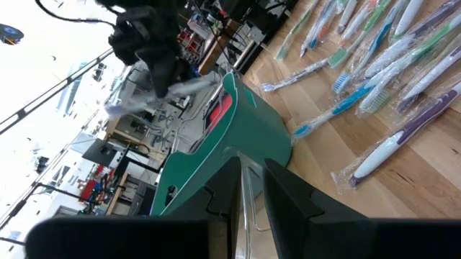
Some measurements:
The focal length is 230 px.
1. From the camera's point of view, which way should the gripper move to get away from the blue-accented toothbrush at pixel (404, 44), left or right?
Left.
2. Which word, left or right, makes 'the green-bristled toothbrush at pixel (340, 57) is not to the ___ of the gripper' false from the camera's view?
Right.
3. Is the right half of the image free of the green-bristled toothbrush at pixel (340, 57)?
No.
